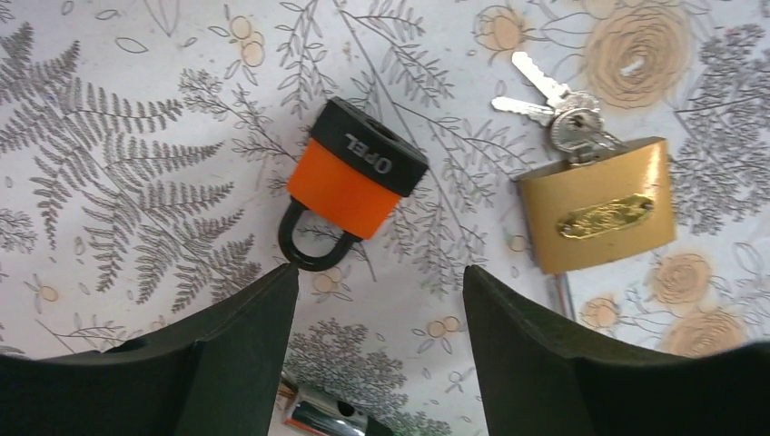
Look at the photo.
A vertical line starts at the photo's centre and slides sideways. To cross the key at x=541, y=113 before reaching a side edge, which way should it slide, left or right? Answer: right
Of two statements, 'the brass padlock at x=597, y=204 is left of the centre' and 'the brass padlock at x=597, y=204 is right of the centre', which is true, the first or the second? Answer: the second
If you rotated the image a half turn, which side of the orange padlock at x=361, y=168 would the key at x=541, y=113 be on, right or left? Answer: left
Would a rightward sideways sweep of the gripper, in the camera's view, be the direction that could clip the brass padlock at x=597, y=204? Answer: yes
In image coordinates where y increases downward, which object has the smaller y value: the key at x=541, y=113 or the brass padlock at x=597, y=204? Answer: the key
